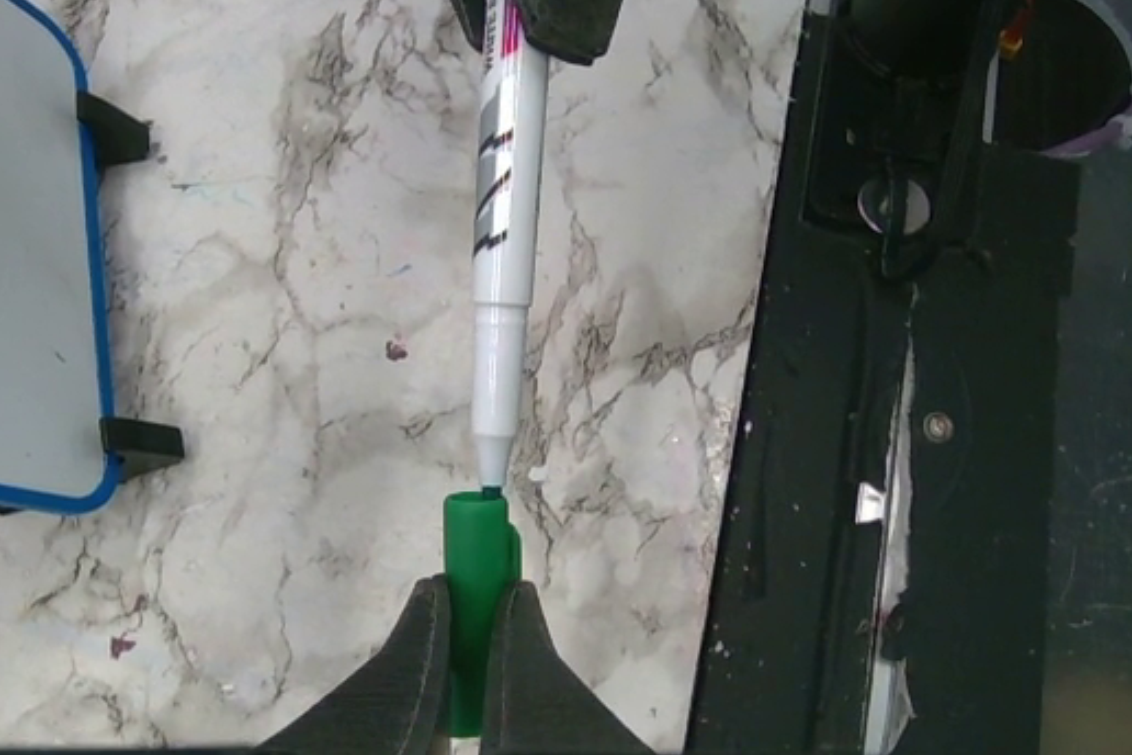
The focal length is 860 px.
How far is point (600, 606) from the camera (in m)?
0.320
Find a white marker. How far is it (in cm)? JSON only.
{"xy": [516, 66], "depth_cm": 12.6}
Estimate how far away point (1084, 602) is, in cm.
32.1
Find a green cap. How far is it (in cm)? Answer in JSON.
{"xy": [481, 543], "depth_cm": 14.1}
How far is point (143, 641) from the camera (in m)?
0.314
